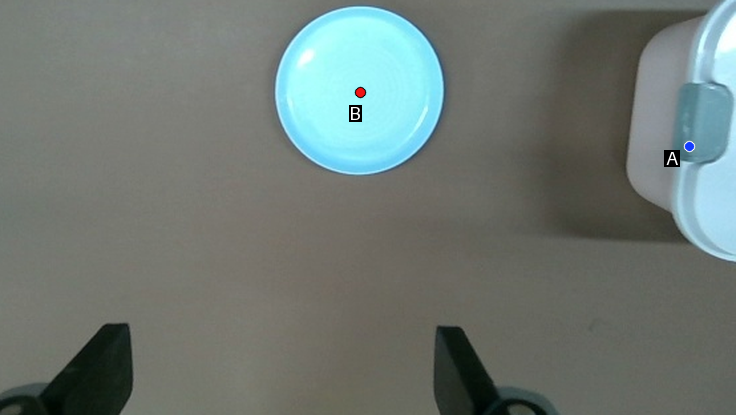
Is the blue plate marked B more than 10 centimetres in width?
Yes
